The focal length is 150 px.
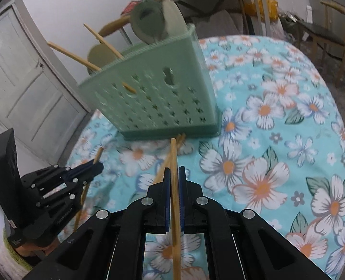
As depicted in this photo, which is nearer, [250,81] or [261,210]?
[261,210]

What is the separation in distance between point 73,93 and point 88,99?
1.588 meters

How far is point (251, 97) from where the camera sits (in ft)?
0.657

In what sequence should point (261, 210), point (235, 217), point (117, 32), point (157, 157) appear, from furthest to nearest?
point (117, 32) > point (157, 157) > point (261, 210) > point (235, 217)

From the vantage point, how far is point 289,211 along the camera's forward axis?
0.342 ft

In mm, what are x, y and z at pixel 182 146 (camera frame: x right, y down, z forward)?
(15, 10, 209)

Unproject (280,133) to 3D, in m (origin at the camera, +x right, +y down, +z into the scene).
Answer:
(0.137, -0.007, 0.152)

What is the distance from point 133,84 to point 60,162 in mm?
1643

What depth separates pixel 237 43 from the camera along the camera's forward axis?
297 millimetres

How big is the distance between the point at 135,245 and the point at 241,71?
0.985 feet

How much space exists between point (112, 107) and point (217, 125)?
0.508 ft

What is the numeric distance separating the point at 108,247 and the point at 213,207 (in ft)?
0.194

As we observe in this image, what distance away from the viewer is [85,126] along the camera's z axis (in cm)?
144.4

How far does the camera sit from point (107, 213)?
0.218ft

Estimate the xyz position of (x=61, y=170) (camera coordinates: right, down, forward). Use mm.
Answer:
(-154, 43, 159)

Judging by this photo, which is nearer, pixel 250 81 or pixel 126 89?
pixel 126 89

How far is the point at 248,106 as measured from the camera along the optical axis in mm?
195

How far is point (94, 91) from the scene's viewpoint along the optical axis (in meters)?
0.183

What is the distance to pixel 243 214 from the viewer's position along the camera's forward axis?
2.54 inches

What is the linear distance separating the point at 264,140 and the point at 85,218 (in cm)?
30.7

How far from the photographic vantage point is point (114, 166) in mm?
240

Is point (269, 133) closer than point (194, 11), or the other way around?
point (269, 133)

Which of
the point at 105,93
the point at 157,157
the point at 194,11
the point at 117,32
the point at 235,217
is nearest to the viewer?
the point at 235,217
